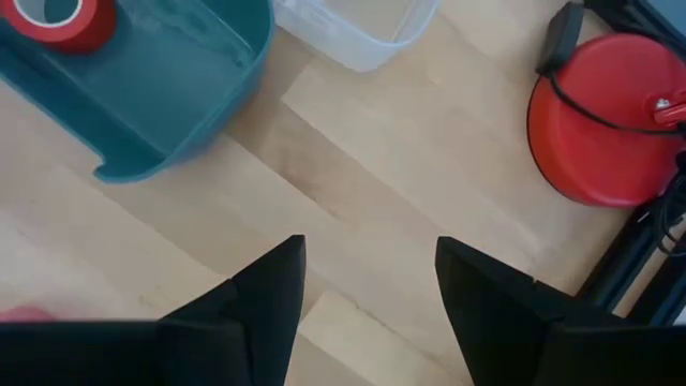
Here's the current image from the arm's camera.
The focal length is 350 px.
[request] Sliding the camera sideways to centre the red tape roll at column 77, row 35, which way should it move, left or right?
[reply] left
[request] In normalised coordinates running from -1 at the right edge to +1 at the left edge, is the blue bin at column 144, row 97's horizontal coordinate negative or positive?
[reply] positive
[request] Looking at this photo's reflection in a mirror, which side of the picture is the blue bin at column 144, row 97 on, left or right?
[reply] right
